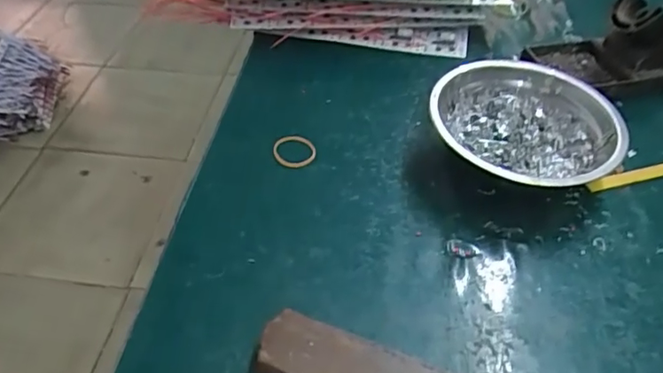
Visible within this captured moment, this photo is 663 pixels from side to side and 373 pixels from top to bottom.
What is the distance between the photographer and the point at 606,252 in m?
0.333

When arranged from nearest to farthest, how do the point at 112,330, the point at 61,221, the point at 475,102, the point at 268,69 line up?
the point at 475,102 → the point at 268,69 → the point at 112,330 → the point at 61,221

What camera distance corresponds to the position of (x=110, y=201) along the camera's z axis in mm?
1341

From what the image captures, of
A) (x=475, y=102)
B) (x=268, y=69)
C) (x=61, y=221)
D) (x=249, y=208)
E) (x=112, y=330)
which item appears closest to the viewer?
(x=249, y=208)

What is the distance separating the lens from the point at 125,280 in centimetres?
116.7

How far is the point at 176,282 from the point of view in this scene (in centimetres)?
31.6

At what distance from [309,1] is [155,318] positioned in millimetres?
306

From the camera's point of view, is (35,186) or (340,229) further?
(35,186)

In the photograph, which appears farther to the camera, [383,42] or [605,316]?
[383,42]

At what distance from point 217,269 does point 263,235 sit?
0.037 m

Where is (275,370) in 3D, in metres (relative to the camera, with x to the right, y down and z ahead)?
(-0.028, 0.090, 0.265)

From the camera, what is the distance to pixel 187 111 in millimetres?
1456

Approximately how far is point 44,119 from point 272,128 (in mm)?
1401

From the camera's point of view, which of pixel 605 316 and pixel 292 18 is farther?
pixel 292 18

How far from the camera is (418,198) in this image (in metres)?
0.359

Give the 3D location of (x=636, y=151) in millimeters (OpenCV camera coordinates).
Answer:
(220, -25, 390)

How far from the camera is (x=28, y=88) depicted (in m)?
1.568

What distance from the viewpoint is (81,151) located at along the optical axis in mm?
1443

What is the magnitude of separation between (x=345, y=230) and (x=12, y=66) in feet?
5.256

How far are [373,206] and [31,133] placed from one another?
58.92 inches

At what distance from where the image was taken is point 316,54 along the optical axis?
486 mm

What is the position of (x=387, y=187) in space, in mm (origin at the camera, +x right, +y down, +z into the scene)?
(39, 1, 370)

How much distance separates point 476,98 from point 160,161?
115.2 cm
